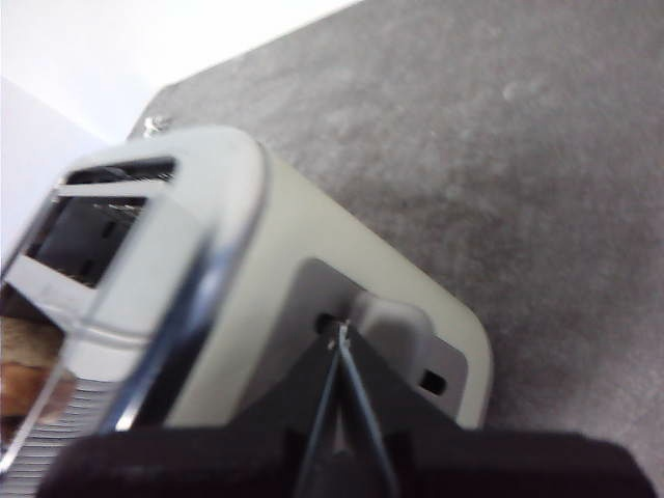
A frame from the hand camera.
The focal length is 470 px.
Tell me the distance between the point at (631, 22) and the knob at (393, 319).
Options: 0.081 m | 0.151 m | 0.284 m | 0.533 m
0.284 m
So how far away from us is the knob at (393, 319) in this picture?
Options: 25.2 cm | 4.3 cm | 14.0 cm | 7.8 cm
14.0 cm
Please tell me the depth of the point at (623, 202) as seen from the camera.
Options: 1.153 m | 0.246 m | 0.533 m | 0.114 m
0.246 m
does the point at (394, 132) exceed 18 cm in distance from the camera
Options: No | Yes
Yes
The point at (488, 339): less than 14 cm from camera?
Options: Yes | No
No
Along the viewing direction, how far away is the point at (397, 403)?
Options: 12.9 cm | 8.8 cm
8.8 cm
